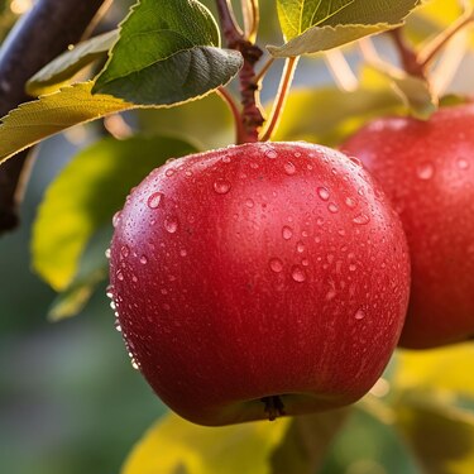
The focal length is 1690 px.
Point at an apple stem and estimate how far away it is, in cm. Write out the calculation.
Pixel: (281, 97)
Endpoints: (266, 140), (293, 57)
Apparent size = √((293 - 266)² + (140 - 57)²) = 87 px
True size ≈ 2.3 cm
Depth = focal length · true size / apparent size = 1690 · 2.3 / 87 = 44.7 cm
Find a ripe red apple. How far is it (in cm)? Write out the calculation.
Pixel: (259, 282)
Endpoints: (110, 292), (408, 269)
Apparent size = √((408 - 110)² + (292 - 269)²) = 299 px
True size ≈ 7.5 cm
Depth = focal length · true size / apparent size = 1690 · 7.5 / 299 = 42.4 cm
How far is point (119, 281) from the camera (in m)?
0.433
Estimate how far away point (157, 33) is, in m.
0.404
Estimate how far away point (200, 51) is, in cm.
40.8
